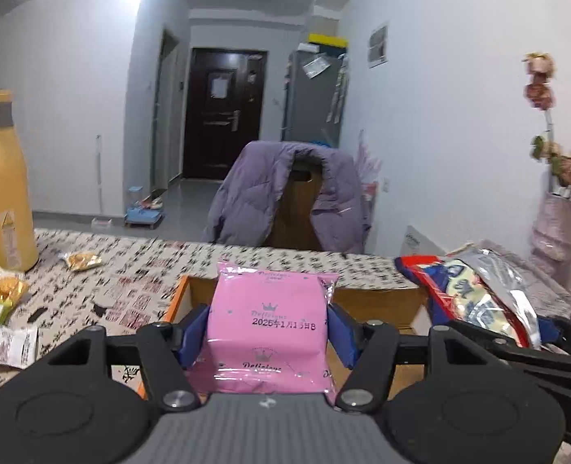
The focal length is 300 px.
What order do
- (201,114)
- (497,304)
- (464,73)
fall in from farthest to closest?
(201,114) > (464,73) > (497,304)

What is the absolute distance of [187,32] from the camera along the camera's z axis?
356.0cm

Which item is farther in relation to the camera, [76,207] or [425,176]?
[76,207]

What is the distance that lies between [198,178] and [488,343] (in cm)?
467.1

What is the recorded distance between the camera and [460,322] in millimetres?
154

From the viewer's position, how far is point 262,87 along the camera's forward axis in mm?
4203

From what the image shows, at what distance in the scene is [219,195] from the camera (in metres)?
1.16

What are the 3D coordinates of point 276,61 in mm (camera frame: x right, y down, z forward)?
(-103, -2542, 4053)

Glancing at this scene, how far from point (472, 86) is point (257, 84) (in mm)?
3752

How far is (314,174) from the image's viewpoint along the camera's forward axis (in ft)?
3.75

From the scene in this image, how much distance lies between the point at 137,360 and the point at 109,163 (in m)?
2.72

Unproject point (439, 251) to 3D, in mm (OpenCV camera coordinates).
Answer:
(681, 84, 1227)

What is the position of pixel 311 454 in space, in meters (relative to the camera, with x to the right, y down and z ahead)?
(0.005, 0.039, 0.043)

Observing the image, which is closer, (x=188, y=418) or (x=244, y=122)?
(x=188, y=418)

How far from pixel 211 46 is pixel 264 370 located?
4769 millimetres

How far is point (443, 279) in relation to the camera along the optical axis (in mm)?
183

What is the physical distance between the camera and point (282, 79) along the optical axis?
4.18m

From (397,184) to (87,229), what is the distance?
97.01 inches

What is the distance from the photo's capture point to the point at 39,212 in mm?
2280

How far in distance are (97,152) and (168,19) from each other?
5.988 feet

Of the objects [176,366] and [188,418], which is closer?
[188,418]

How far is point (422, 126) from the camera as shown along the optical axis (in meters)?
1.43

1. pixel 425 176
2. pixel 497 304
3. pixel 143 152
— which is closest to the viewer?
pixel 497 304
